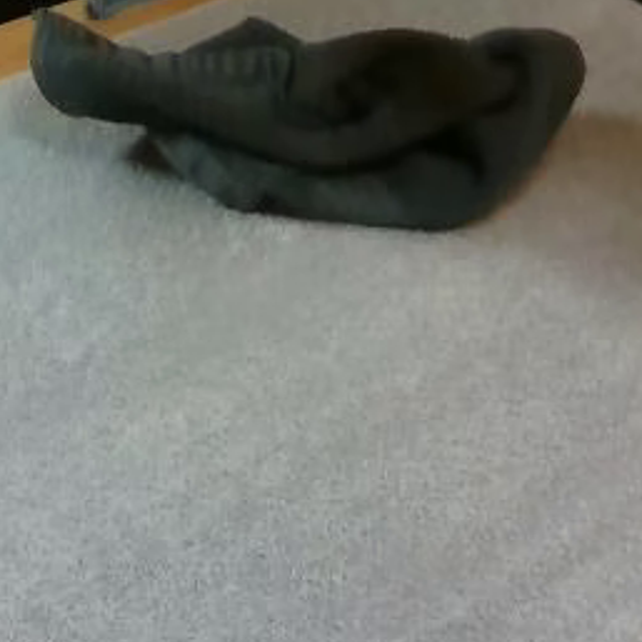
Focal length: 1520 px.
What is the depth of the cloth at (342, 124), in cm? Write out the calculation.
Real size ≈ 21.3 cm
Endpoints: (86, 115), (553, 132)
Apparent size = √((553 − 86)² + (132 − 115)²) = 467 px
Distance from the camera = focal length × real size ÷ apparent size = 1520 × 21.3 ÷ 467 = 69.3 cm
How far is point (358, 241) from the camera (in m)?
0.684
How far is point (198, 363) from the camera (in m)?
0.627
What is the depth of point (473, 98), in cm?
67.7
